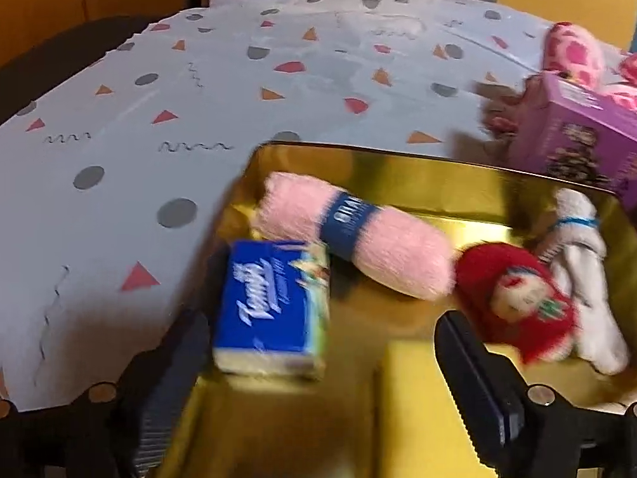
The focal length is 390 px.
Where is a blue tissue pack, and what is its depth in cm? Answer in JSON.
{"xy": [273, 317], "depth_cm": 17.9}
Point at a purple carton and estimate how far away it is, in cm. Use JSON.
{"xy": [587, 139], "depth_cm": 22.5}
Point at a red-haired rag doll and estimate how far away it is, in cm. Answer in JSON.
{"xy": [511, 307], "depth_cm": 18.6}
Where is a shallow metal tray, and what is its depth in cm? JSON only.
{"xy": [451, 174], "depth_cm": 25.3}
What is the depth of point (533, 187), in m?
0.25
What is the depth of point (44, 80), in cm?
43.7
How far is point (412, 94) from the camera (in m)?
0.41
